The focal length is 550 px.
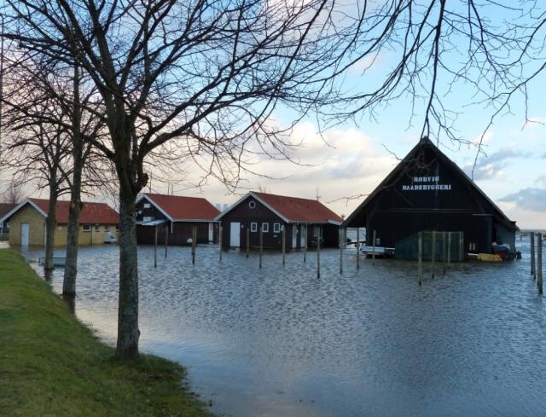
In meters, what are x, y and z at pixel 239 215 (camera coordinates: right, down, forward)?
(-2.85, 0.58, 46.84)

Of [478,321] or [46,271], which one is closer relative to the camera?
[478,321]

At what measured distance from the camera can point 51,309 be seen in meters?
12.2

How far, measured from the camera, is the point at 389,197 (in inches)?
1444

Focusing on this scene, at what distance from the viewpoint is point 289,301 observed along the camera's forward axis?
679 inches

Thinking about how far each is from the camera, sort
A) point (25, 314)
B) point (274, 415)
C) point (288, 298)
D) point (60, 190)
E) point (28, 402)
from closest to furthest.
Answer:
point (28, 402) < point (274, 415) < point (25, 314) < point (288, 298) < point (60, 190)

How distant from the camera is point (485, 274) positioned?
1020 inches

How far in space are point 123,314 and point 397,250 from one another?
28821 mm

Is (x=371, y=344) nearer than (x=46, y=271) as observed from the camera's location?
Yes

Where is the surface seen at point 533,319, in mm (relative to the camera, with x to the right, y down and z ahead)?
(6818, 2901, 14469)

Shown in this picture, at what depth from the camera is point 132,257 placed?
8.54 meters

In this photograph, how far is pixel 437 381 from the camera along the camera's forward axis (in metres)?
8.64

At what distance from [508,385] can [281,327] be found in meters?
5.59

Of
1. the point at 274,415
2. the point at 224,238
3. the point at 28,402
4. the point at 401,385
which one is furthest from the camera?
the point at 224,238

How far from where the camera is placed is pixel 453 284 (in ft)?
71.9

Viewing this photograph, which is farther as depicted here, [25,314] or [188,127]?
[25,314]

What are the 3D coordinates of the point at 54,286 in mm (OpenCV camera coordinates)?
(-7603, 2697, 19219)

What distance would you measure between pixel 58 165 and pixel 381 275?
47.3ft

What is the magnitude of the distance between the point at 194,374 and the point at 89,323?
4970mm

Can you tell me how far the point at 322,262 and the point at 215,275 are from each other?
10230 mm

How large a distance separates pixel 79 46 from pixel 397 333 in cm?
917

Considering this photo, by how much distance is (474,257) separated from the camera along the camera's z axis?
3441 cm

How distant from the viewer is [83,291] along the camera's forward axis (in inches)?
735
